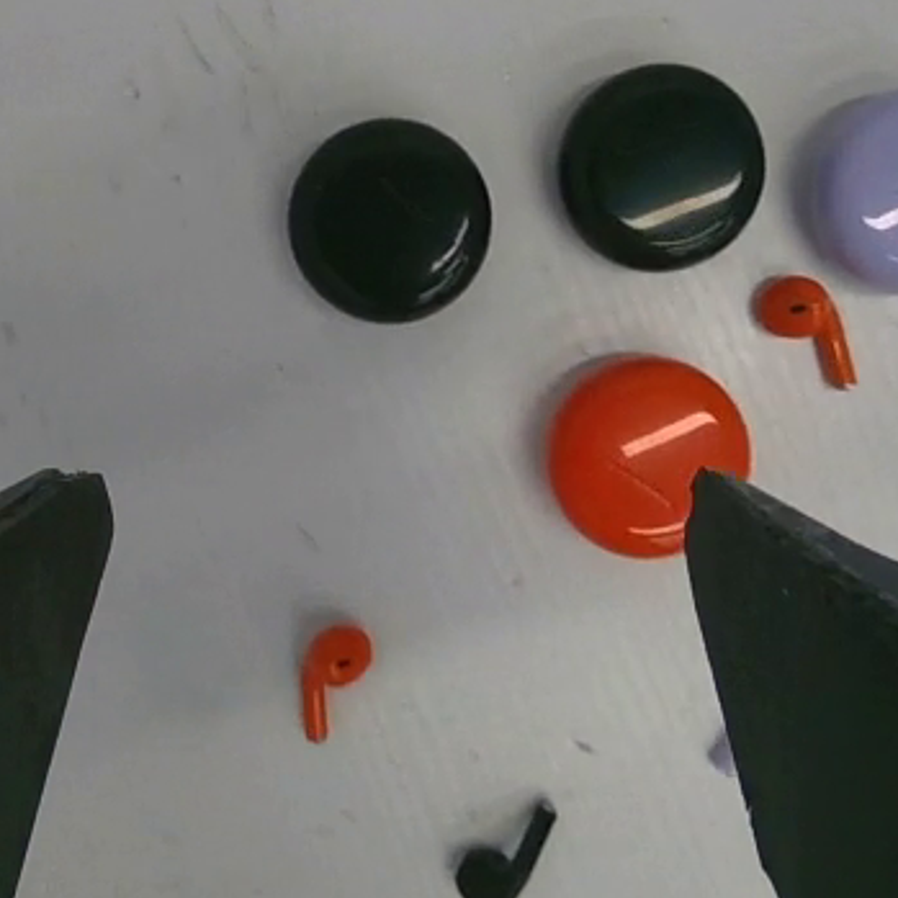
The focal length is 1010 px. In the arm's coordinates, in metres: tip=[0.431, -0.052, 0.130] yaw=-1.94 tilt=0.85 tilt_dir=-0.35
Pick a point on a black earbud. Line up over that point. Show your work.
Black earbud: pixel (492, 878)
Going straight down, the gripper lands at: (404, 432)
Error right in the picture ≈ 0.023 m
Error up in the picture ≈ -0.115 m
Picture right, in the arm's axes = (cos(yaw), sin(yaw)) = (cos(-1.94), sin(-1.94)) = (-0.361, -0.933)
Picture up, in the arm's axes = (-sin(yaw), cos(yaw)) = (0.933, -0.361)
Move = error right · picture right + error up · picture up = 0.023 · (-0.361, -0.933) + (-0.115) · (0.933, -0.361) = (-0.116, 0.020) m
Target = tip + move = (0.431, -0.052) + (-0.116, 0.020) = (0.315, -0.032) m
Length of the move = √((-0.116)² + 0.020²) = 0.118 m
Lined up before the move (within 0.02 m)? 0.118 ≥ 0.02, so no
